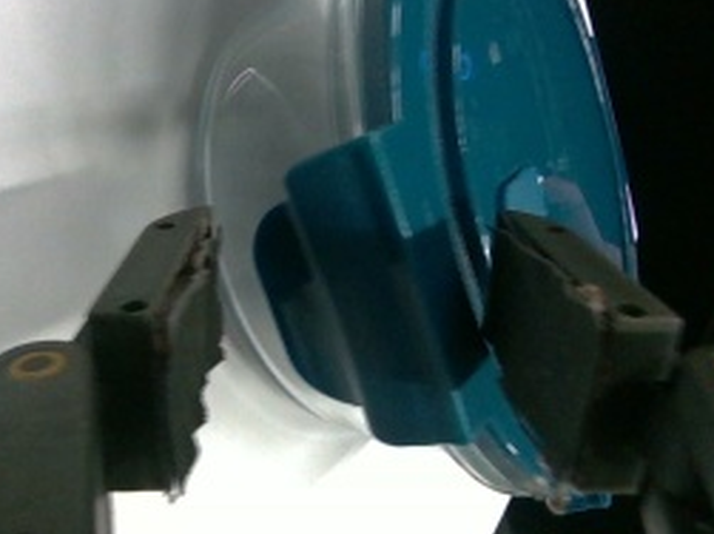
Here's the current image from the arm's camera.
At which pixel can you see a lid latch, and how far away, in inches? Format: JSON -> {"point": [382, 305], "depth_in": 3.4}
